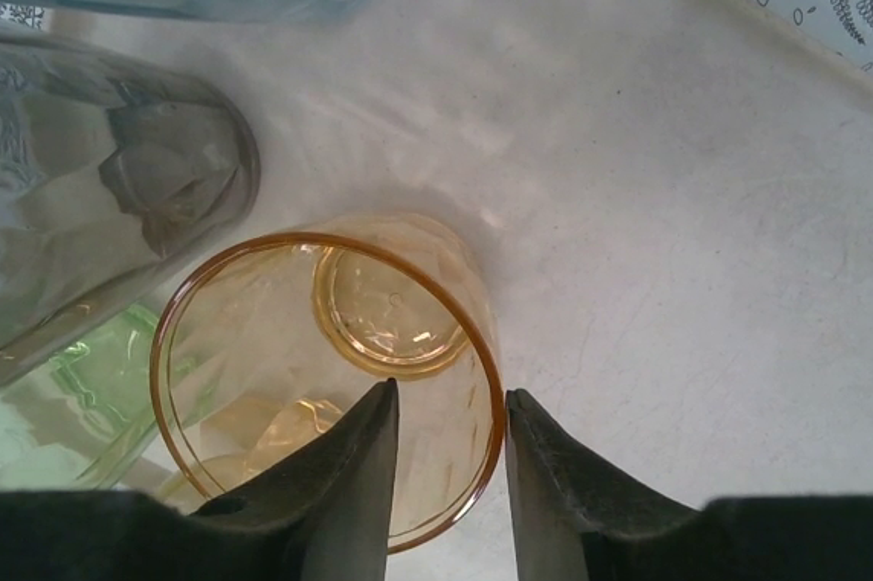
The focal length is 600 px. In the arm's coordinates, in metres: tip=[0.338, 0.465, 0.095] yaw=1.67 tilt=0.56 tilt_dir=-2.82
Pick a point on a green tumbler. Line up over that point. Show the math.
Green tumbler: pixel (57, 400)
Where the gripper would land: (480, 312)
Offset right in the picture ≈ -0.178 m
Offset up in the picture ≈ -0.047 m
Picture right, in the arm's axes = (cos(yaw), sin(yaw)) = (cos(1.67), sin(1.67)) = (-0.099, 0.995)
Picture up, in the arm's axes = (-sin(yaw), cos(yaw)) = (-0.995, -0.099)
Move = offset right × picture right + offset up × picture up = -0.178 × (-0.099, 0.995) + (-0.047) × (-0.995, -0.099) = (0.064, -0.172) m
Target = tip + move = (0.338, 0.465) + (0.064, -0.172) = (0.402, 0.293) m
Distance to move = √(0.064² + (-0.172)²) = 0.184 m
Lined up already (within 0.02 m)? 0.184 ≥ 0.02, so no
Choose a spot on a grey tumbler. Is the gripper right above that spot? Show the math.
Grey tumbler: pixel (106, 186)
Where the gripper would land: (480, 312)
Offset right in the picture ≈ -0.070 m
Offset up in the picture ≈ 0.052 m
Picture right, in the arm's axes = (cos(yaw), sin(yaw)) = (cos(1.67), sin(1.67)) = (-0.099, 0.995)
Picture up, in the arm's axes = (-sin(yaw), cos(yaw)) = (-0.995, -0.099)
Move = offset right × picture right + offset up × picture up = -0.070 × (-0.099, 0.995) + 0.052 × (-0.995, -0.099) = (-0.045, -0.075) m
Target = tip + move = (0.338, 0.465) + (-0.045, -0.075) = (0.293, 0.390) m
Distance to move = √((-0.045)² + (-0.075)²) = 0.087 m
Lined up (within 0.02 m)? 0.087 ≥ 0.02, so no
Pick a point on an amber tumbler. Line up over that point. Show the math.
Amber tumbler: pixel (333, 339)
Where the gripper would land: (480, 312)
Offset right in the picture ≈ -0.054 m
Offset up in the picture ≈ -0.012 m
Picture right, in the arm's axes = (cos(yaw), sin(yaw)) = (cos(1.67), sin(1.67)) = (-0.099, 0.995)
Picture up, in the arm's axes = (-sin(yaw), cos(yaw)) = (-0.995, -0.099)
Move = offset right × picture right + offset up × picture up = -0.054 × (-0.099, 0.995) + (-0.012) × (-0.995, -0.099) = (0.017, -0.053) m
Target = tip + move = (0.338, 0.465) + (0.017, -0.053) = (0.355, 0.412) m
Distance to move = √(0.017² + (-0.053)²) = 0.056 m
Lined up already (within 0.02 m)? 0.056 ≥ 0.02, so no
